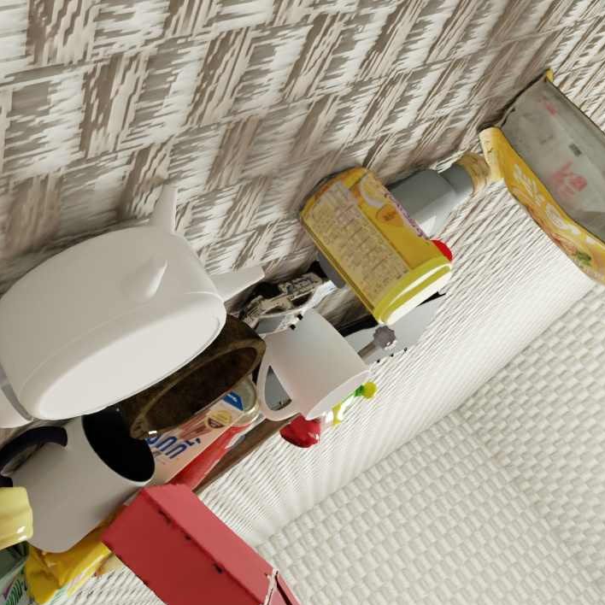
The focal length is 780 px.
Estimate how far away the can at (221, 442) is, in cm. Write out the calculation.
Endpoints: (251, 382), (176, 485)
Physical span ≈ 13.0 cm
Apparent span = sqrt((251 - 176)^2 + (485 - 382)^2) = 127 px
Depth = focal length * physical span / apparent span = 780 * 13.0 / 127 = 79.8 cm
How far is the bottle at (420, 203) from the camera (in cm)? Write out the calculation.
Endpoints: (319, 265), (488, 166)
Physical span ≈ 16.6 cm
Apparent span = sqrt((488 - 319)^2 + (265 - 166)^2) = 196 px
Depth = focal length * physical span / apparent span = 780 * 16.6 / 196 = 66.1 cm
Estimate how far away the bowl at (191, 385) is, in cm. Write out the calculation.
Endpoints: (129, 433), (255, 332)
Physical span ≈ 12.2 cm
Apparent span = sqrt((255 - 129)^2 + (433 - 332)^2) = 161 px
Depth = focal length * physical span / apparent span = 780 * 12.2 / 161 = 59.1 cm
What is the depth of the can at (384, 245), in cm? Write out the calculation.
Endpoints: (325, 181), (424, 301)
Physical span ≈ 11.4 cm
Apparent span = sqrt((424 - 325)^2 + (301 - 181)^2) = 156 px
Depth = focal length * physical span / apparent span = 780 * 11.4 / 156 = 57.0 cm
